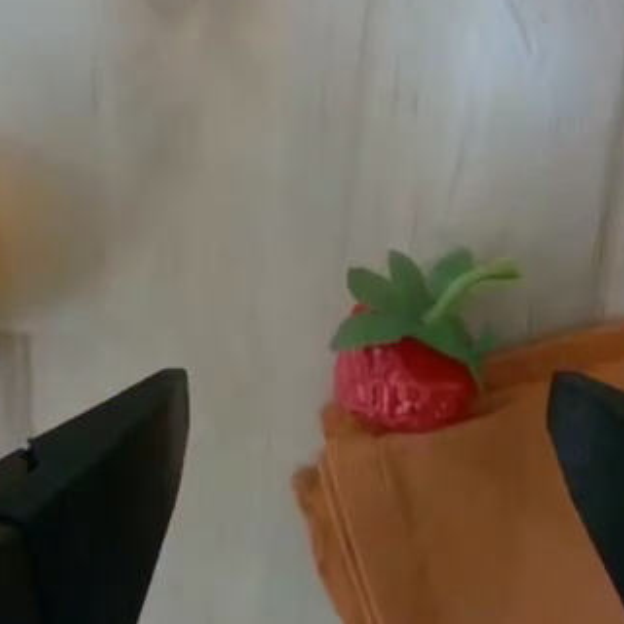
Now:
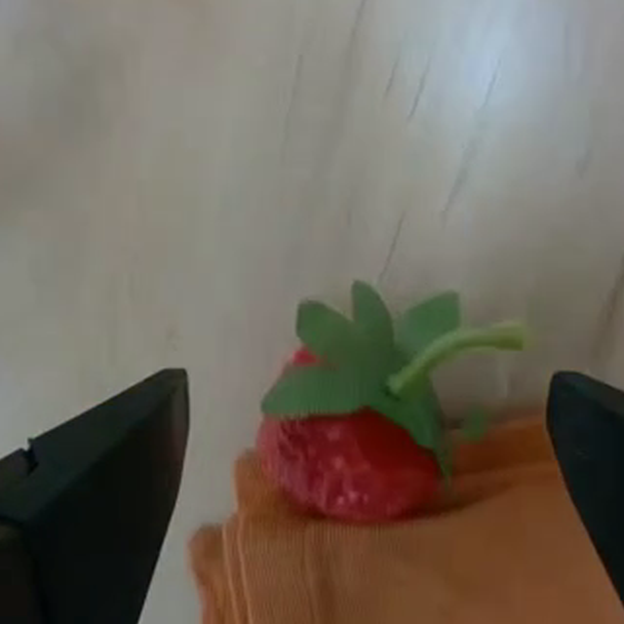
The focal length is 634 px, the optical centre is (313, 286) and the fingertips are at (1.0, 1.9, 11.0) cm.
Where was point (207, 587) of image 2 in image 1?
[311, 513]
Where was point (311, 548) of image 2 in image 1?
[384, 455]
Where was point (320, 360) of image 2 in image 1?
[370, 308]
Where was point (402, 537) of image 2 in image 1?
[453, 441]
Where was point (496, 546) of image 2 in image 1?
[531, 444]
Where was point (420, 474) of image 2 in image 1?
[457, 385]
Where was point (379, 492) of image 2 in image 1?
[426, 401]
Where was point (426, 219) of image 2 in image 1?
[437, 198]
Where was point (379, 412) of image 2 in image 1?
[418, 339]
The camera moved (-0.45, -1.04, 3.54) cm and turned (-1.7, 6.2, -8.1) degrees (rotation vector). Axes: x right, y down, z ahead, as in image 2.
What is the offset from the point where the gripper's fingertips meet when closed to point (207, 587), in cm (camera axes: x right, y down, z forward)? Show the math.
Match in image 1: (311, 513)
Lens distortion: small
Without the rotation = (311, 513) rotated by (1.7, -6.2, 8.1) degrees = (212, 487)
Disparity in y = 487 - 587 = -100 px
Pixels from centre = 487 - 286 = 201 px
Depth = (focal length * move down - pixels from centre * move ahead) / disparity = (634 * (-1.04) - 201 * 3.54) / (-100) = (-659.36 - 711.54) / (-100) = -1370.9 / (-100) = 13.7 cm
Right of the camera = (x - centre x) * depth / focal length = (207 - 313) * 13.7 / 634 = -2.3 cm
Down from the camera = (y - centre y) * depth / focal length = (587 - 286) * 13.7 / 634 = 6.5 cm
Offset = (right, down, depth) - fingertips = (-2.3, 6.5, 13.7) - (1.0, 1.9, 11.0) = (-3.3, 4.6, 2.7) cm
Between the fingers? no
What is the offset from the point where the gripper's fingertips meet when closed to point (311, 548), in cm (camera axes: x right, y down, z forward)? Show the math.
Match in image 1: (384, 455)
Lens distortion: small
Without the rotation = (384, 455) rotated by (1.7, -6.2, 8.1) degrees = (292, 438)
Disparity in y = 438 - 548 = -110 px
Pixels from centre = 438 - 286 = 152 px
Depth = (focal length * move down - pixels from centre * move ahead) / disparity = (634 * (-1.04) - 152 * 3.54) / (-110) = (-659.36 - 538.08) / (-110) = -1197.44 / (-110) = 10.9 cm
Right of the camera = (x - centre x) * depth / focal length = (311 - 313) * 10.9 / 634 = 0.0 cm
Down from the camera = (y - centre y) * depth / focal length = (548 - 286) * 10.9 / 634 = 4.5 cm
Offset = (right, down, depth) - fingertips = (0.0, 4.5, 10.9) - (1.0, 1.9, 11.0) = (-1.0, 2.6, -0.1) cm
Between the fingers? no
